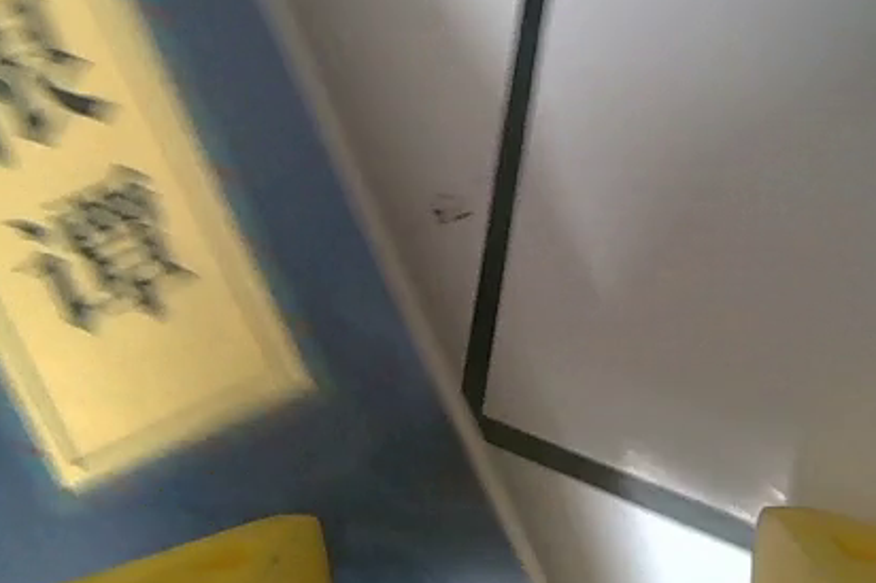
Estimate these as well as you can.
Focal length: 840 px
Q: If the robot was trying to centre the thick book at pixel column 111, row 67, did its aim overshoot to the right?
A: Yes.
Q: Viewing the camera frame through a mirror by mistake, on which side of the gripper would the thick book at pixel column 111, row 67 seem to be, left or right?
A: Right.
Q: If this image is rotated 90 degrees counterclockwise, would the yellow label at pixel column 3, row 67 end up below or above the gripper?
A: Below.
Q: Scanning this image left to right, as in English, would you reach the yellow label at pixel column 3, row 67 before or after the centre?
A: Before.
